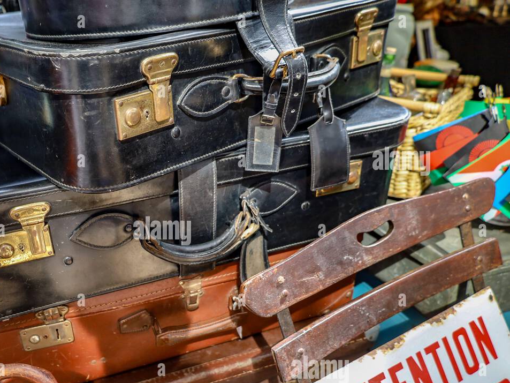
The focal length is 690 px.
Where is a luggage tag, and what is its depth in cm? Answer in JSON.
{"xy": [328, 146], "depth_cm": 89.4}
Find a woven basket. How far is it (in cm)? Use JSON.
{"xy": [407, 150], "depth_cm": 115.4}
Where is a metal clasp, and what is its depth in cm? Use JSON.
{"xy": [147, 101], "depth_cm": 79.0}
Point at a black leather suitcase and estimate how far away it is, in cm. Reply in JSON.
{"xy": [99, 232], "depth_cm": 86.0}
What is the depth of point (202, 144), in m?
0.853
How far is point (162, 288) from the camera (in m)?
0.928
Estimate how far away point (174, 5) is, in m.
0.781
